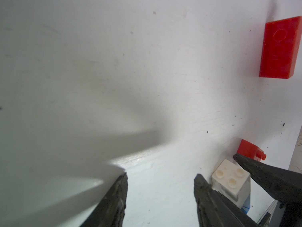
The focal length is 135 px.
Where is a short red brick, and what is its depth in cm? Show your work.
Location: (248, 148)
Opposite edges: (239, 146), (266, 157)
Apparent span = sqrt((266 - 239)**2 + (157 - 146)**2) = 29 px
True span ~ 4.4 cm
Distance = focal length * true span / apparent span = 135 * 4.4 / 29 = 20.5 cm
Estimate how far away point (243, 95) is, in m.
0.176
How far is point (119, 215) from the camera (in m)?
0.082
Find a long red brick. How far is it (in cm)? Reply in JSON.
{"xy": [280, 46], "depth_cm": 16.7}
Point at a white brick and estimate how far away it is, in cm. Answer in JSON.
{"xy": [230, 180], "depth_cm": 16.0}
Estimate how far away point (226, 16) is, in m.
0.120
